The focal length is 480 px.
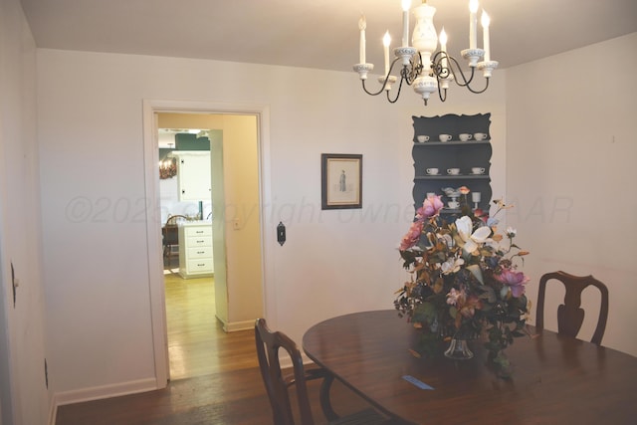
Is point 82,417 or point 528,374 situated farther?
point 82,417

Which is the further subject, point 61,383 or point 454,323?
point 61,383

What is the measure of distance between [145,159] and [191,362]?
1695 mm

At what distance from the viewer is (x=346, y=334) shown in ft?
7.41

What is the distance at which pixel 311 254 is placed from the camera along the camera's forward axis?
12.5 ft

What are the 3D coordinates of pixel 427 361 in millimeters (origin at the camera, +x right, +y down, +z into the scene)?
(428, 587, 1891)

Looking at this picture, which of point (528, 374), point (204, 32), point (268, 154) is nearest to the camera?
point (528, 374)

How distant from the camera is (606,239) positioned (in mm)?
3338

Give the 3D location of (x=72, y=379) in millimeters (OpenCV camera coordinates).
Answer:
(-1645, 1116, 3213)

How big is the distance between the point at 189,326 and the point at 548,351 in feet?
12.5

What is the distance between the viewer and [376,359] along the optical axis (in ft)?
6.34

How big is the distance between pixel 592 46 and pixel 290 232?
8.27 ft

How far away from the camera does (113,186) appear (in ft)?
10.7

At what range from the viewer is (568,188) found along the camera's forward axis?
358cm

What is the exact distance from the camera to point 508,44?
327cm

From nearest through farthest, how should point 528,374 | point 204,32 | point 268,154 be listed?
point 528,374
point 204,32
point 268,154

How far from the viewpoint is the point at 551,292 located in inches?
148

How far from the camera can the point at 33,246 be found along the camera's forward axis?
2.65 m

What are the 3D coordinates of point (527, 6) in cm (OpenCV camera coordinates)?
(110, -109, 254)

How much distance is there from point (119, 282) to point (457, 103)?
300 cm

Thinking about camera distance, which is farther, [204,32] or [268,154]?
[268,154]

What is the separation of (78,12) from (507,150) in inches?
129

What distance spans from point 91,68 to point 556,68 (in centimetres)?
331
